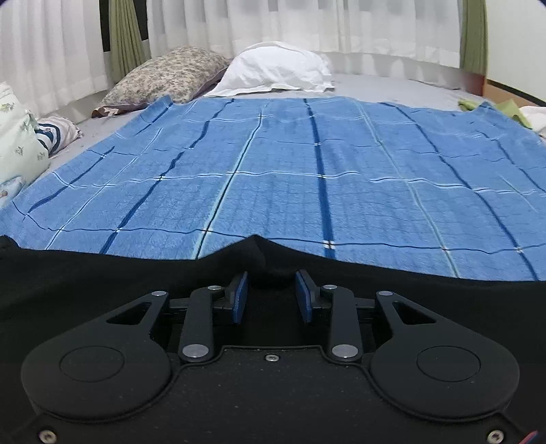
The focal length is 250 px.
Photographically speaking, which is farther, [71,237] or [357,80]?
[357,80]

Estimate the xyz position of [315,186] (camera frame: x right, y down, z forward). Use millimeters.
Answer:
(45, -28, 272)

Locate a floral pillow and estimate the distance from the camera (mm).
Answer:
(167, 77), 845 mm

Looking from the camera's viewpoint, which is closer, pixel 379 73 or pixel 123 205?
pixel 123 205

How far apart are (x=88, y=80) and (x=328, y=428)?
1.726m

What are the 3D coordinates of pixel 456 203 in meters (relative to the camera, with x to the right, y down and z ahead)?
(0.205, -0.011, 0.233)

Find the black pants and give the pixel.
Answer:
[102,273]

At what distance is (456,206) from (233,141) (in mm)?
332

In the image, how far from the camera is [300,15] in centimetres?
112.0

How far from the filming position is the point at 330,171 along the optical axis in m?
0.299

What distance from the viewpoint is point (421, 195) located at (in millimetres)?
247

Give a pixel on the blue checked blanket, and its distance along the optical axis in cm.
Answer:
[273, 171], 30.6 cm

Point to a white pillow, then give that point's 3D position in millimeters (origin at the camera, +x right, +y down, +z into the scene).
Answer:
(276, 68), at (13, -526, 826)

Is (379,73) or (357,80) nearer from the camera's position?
(357,80)

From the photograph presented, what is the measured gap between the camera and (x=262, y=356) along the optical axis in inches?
2.37

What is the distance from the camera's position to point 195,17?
3.829 feet

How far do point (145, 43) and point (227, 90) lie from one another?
3.376ft

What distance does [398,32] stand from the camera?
1.079 metres

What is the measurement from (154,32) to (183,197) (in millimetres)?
1623

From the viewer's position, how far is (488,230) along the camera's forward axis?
0.193 meters

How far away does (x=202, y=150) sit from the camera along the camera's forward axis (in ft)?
1.251
